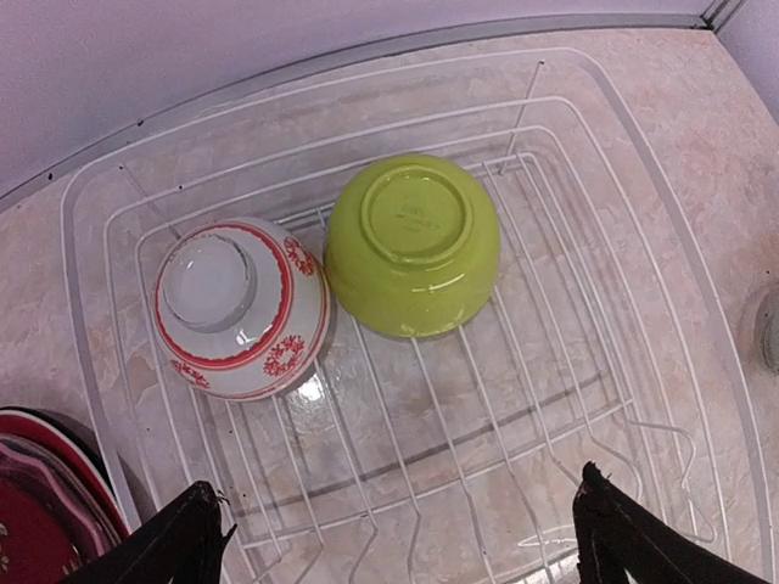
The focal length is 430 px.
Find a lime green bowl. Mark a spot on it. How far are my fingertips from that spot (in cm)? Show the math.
Where the fingertips would meet: pixel (396, 505), depth ≈ 9.4 cm
Lime green bowl: pixel (412, 250), depth ≈ 21.9 cm
Forward = object depth − fingertip depth = 21.9 − 9.4 = 12.5 cm
Right of the fingertips ≈ 1.0 cm
Down from the fingertips ≈ -7.2 cm
Straight-line distance = √(forward² + right² + down²) = √(12.5² + 1.0² + (-7.2)²) = 14.5 cm
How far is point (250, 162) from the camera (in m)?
0.301
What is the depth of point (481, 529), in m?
0.253
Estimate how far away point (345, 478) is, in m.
0.256
